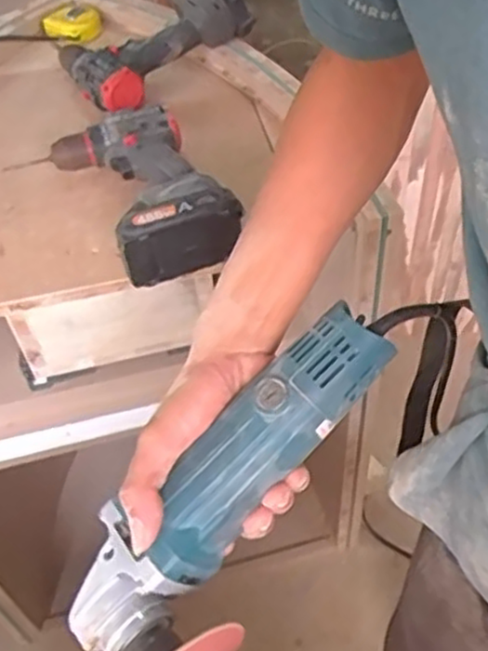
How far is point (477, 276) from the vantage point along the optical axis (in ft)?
1.116

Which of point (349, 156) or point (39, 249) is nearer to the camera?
point (349, 156)

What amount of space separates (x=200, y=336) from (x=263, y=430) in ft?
0.248

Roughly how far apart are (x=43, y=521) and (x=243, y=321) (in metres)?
1.158

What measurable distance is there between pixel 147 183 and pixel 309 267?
0.357 metres

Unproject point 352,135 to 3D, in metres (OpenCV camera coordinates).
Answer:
(0.074, -0.129, 0.449)

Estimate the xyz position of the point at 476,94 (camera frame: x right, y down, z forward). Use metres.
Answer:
(0.086, -0.085, 0.238)

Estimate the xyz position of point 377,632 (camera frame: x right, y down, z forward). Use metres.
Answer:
(0.255, 0.564, 1.352)

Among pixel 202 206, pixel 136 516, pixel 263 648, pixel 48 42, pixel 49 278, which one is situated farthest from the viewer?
pixel 263 648

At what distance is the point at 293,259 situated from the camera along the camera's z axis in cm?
46.9

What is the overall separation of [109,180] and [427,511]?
519 millimetres

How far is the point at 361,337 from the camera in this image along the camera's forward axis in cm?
43.9

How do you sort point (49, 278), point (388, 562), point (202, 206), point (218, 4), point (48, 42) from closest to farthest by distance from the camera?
point (202, 206)
point (49, 278)
point (218, 4)
point (48, 42)
point (388, 562)

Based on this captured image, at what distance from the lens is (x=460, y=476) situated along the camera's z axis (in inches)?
17.93

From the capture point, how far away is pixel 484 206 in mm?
272

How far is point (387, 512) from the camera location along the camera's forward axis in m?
1.392

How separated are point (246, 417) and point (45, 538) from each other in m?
1.185

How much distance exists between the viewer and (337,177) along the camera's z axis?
0.459 m

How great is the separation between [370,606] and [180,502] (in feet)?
3.531

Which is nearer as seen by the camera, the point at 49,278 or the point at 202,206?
the point at 202,206

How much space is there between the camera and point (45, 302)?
0.707 m

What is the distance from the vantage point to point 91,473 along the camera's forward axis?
156.1 cm

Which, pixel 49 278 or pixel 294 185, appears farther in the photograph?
pixel 49 278
